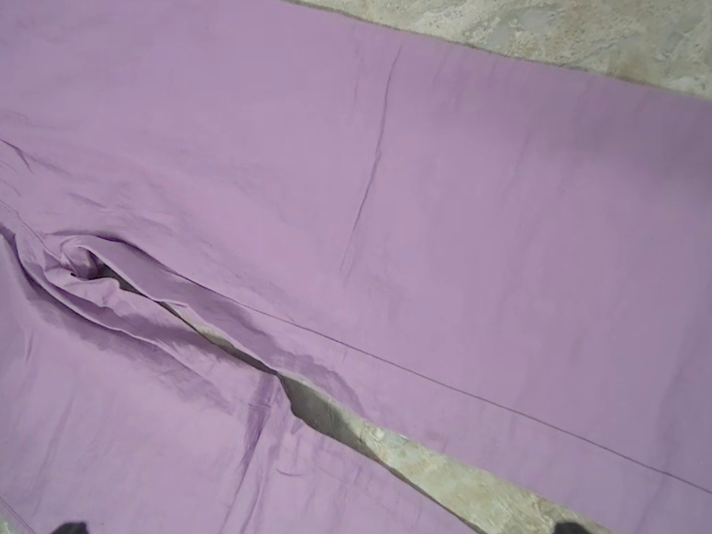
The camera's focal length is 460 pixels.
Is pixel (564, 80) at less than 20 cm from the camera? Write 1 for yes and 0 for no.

0

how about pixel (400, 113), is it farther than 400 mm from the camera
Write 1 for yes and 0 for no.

0

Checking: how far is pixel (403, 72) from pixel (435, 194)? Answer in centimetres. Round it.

8 cm

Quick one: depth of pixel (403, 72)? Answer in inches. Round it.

12 in

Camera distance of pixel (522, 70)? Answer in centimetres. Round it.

29 cm

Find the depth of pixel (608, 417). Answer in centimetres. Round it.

25 cm

